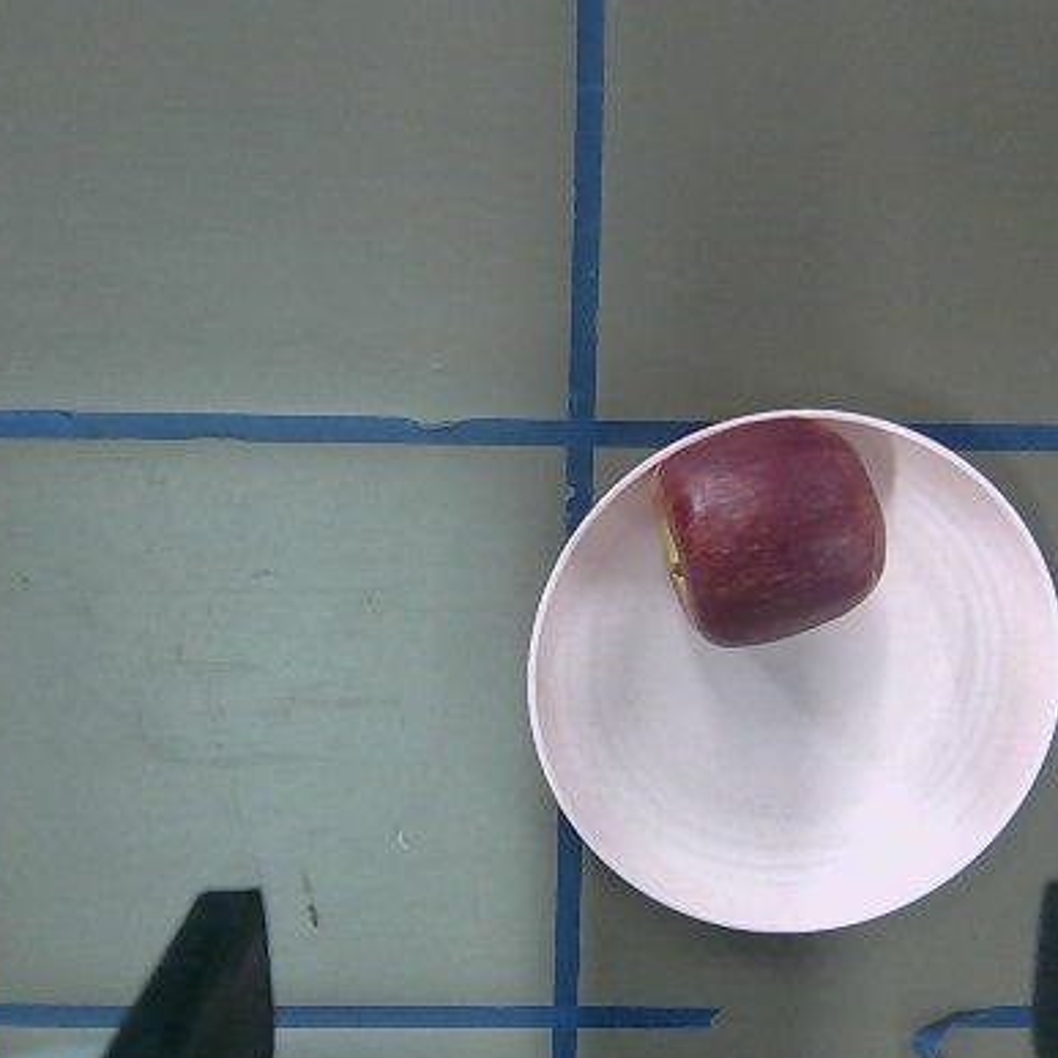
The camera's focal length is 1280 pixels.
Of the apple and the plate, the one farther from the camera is the plate.
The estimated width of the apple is 7.0 centimeters.
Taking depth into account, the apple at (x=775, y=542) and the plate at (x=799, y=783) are 13.5 centimeters apart.
